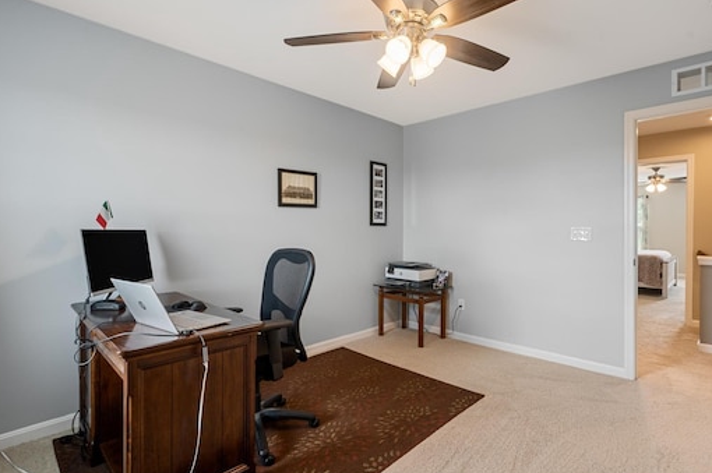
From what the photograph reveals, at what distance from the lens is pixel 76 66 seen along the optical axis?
7.72 ft

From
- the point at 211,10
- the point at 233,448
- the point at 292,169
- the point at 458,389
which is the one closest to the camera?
the point at 233,448

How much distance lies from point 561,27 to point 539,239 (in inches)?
72.1

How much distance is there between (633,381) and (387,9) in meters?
3.18

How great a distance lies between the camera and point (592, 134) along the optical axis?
301 cm

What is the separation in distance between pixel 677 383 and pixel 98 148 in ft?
14.5

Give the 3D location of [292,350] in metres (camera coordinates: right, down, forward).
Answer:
(-0.35, 0.65, 2.16)

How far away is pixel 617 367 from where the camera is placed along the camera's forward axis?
2915 mm

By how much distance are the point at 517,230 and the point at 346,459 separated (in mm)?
2557

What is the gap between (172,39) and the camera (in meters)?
2.59

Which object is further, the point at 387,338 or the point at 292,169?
the point at 387,338

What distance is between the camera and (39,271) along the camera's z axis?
2274 mm

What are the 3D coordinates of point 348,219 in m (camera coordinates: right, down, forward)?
(-0.06, -0.18, 3.94)

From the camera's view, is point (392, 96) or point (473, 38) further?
point (392, 96)

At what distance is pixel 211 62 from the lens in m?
2.91

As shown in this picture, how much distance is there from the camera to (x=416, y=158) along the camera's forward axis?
4417mm

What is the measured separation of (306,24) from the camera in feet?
7.53

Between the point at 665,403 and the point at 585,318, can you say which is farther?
the point at 585,318

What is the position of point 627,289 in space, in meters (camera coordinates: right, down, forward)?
(2.17, 0.42, 2.85)

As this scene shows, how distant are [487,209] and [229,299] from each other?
2.58m

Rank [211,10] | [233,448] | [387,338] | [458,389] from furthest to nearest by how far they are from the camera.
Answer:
[387,338], [458,389], [211,10], [233,448]

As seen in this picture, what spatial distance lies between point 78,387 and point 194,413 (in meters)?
1.26

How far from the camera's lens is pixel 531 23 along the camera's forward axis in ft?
7.09
